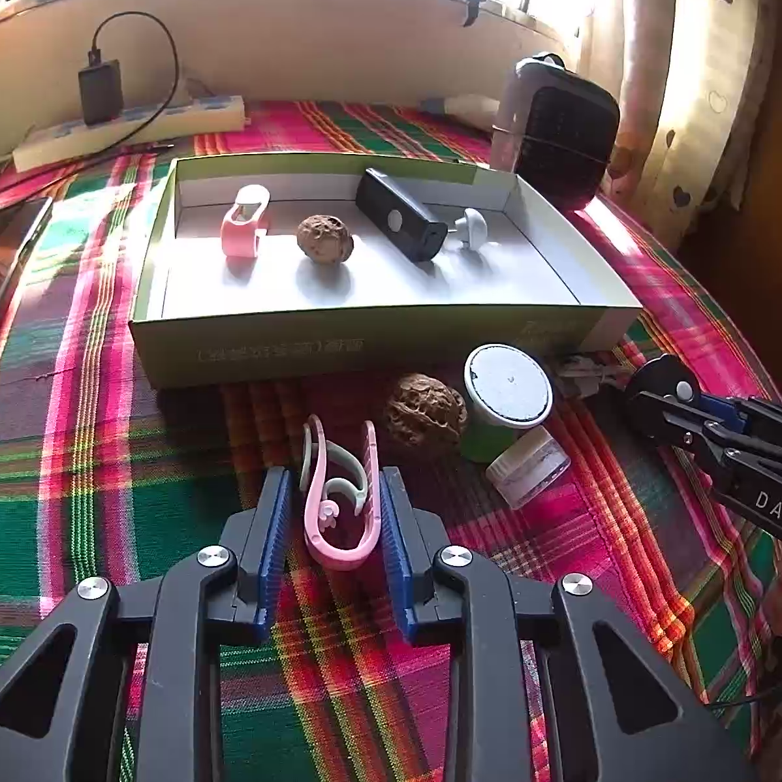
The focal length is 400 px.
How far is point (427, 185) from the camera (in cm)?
24.9
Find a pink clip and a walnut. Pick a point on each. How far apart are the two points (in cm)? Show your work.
Pink clip: pixel (341, 501), depth ≈ 12.3 cm
Walnut: pixel (326, 238), depth ≈ 18.3 cm
Gap in the image plane ≈ 10.5 cm
Depth gap = 18.3 − 12.3 = 6.0 cm
Total distance = √(gap in the image plane² + depth gap²) = √(10.5² + 6.0²) = 12.1 cm
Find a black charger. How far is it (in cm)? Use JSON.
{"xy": [99, 89], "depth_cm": 27.4}
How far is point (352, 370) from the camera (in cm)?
15.7
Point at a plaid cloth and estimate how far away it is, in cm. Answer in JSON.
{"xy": [6, 489], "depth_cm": 11.0}
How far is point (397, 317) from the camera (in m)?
0.14
